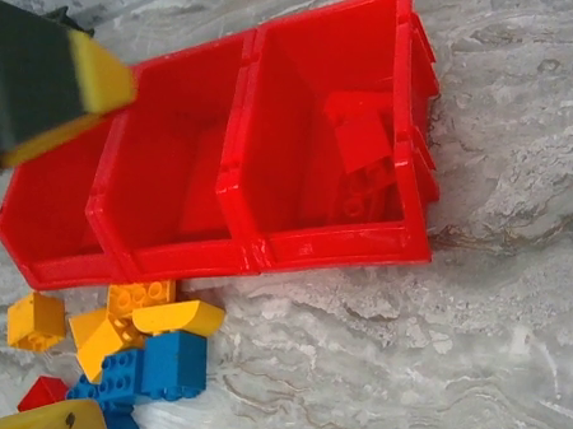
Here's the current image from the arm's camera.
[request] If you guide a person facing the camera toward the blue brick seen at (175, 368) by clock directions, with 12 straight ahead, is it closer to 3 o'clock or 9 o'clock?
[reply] 3 o'clock
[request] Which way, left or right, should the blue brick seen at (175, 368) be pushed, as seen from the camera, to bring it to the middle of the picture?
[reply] right
